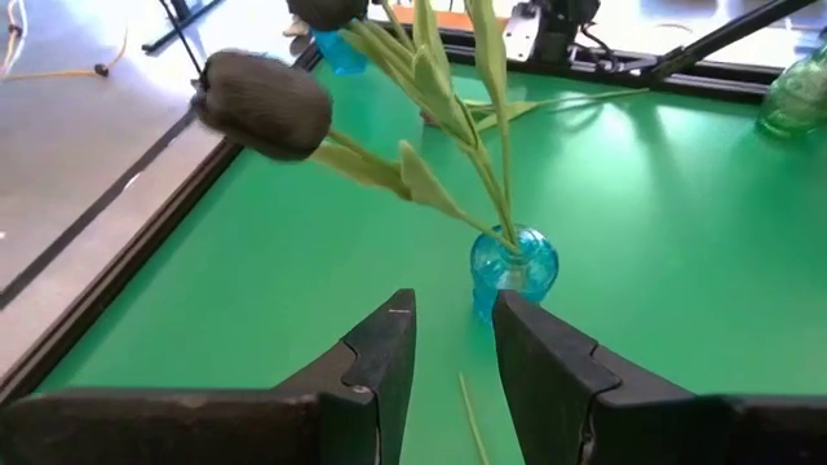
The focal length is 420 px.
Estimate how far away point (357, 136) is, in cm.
57.5
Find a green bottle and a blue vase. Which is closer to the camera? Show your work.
Green bottle: pixel (794, 110), depth ≈ 49.6 cm
Blue vase: pixel (504, 270), depth ≈ 33.1 cm
Comparison: 33.1 < 49.6
Answer: blue vase
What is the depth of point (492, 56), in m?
0.248
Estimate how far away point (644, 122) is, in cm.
55.9
